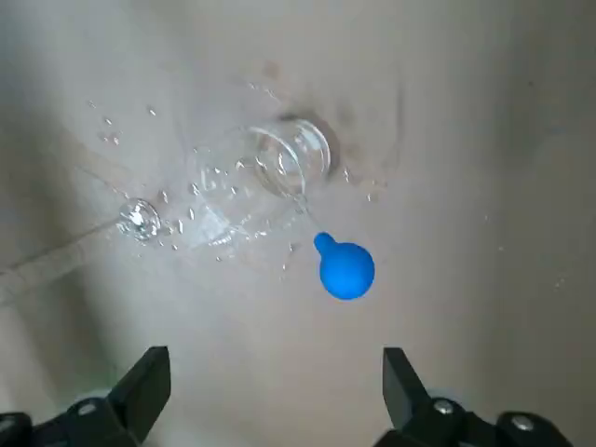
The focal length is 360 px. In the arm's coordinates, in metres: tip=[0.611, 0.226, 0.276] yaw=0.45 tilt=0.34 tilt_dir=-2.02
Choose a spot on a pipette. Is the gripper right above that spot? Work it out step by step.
Pipette: at (346, 270)
Spot straight below the gripper: (317, 277)
Offset right in the picture ~ 0.019 m
Offset up in the picture ~ 0.011 m
Picture right, in the arm's axes = (cos(yaw), sin(yaw)) = (cos(0.45), sin(0.45)) = (0.900, 0.435)
Picture up, in the arm's axes = (-sin(yaw), cos(yaw)) = (-0.435, 0.900)
Move = offset right * picture right + offset up * picture up = 0.019 * (0.900, 0.435) + 0.011 * (-0.435, 0.900) = (0.012, 0.018) m
Goal = tip + move = (0.611, 0.226) + (0.012, 0.018) = (0.623, 0.244) m
Distance to move = sqrt(0.012**2 + 0.018**2) = 0.022 m
Lined up (within 0.02 m)? 0.022 >= 0.02, so no
